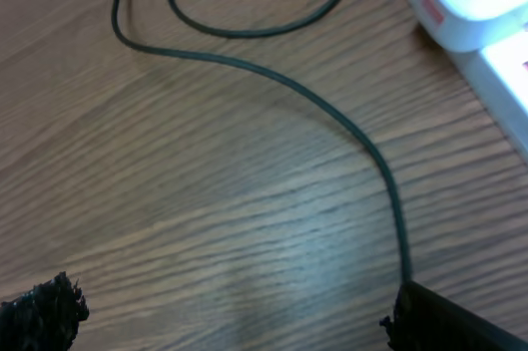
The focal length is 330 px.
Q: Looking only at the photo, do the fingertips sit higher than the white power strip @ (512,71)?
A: no
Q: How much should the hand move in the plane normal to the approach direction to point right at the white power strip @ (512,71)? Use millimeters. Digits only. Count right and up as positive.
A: (135, 53)
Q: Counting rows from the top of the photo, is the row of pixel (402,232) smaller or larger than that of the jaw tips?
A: smaller
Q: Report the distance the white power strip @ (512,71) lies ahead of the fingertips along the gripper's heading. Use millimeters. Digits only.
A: 96
